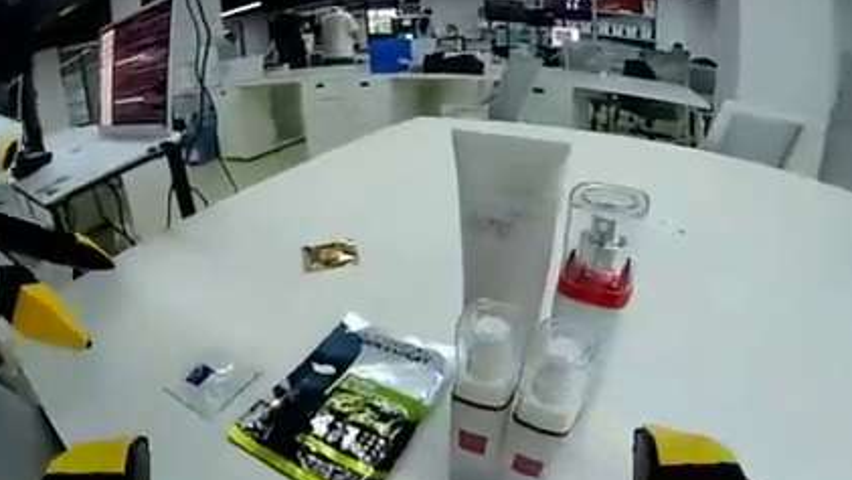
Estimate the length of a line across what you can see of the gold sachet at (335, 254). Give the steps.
True span ≈ 6.8 cm
Edge pixels: (302, 261), (357, 250)
Span in the image = √((357 - 302)² + (261 - 250)²) = 56 px
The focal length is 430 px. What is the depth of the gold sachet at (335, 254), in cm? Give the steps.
Depth = focal length × true span / span in the image = 430 × 6.8 / 56 = 52.2 cm
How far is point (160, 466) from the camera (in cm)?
24.3
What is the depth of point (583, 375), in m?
0.16
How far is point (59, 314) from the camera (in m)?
0.18
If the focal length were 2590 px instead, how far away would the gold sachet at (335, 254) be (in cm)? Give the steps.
Depth = focal length × true span / span in the image = 2590 × 6.8 / 56 = 314.5 cm
